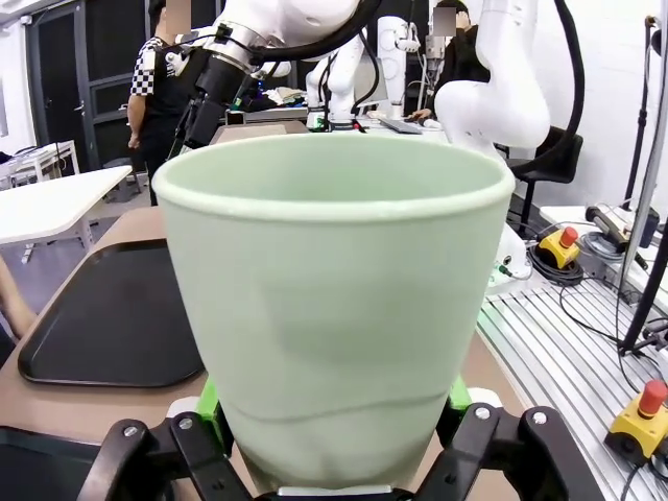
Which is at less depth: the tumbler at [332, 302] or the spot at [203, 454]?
tumbler at [332, 302]
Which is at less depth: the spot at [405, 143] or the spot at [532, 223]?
spot at [405, 143]
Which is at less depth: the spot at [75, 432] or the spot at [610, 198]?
spot at [75, 432]
